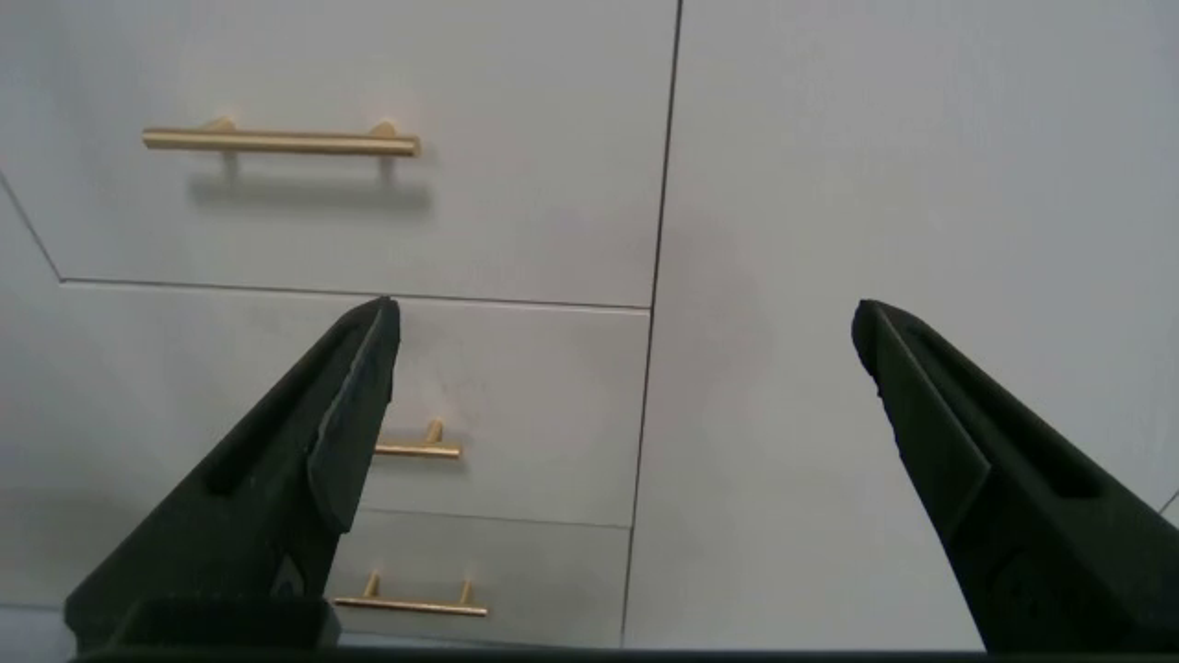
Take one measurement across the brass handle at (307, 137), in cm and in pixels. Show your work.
Physical span ≈ 13.7 cm
Edge pixels: (142, 133), (418, 140)
Span in pixels = sqrt((418 - 142)^2 + (140 - 133)^2) = 276 px
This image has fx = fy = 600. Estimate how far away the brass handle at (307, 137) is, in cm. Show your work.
Depth = focal length * physical span / span in pixels = 600 * 13.7 / 276 = 29.8 cm
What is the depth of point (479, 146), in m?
0.308
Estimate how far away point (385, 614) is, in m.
0.614
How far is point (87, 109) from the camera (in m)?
0.312
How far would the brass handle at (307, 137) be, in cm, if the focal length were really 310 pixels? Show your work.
Depth = focal length * physical span / span in pixels = 310 * 13.7 / 276 = 15.4 cm
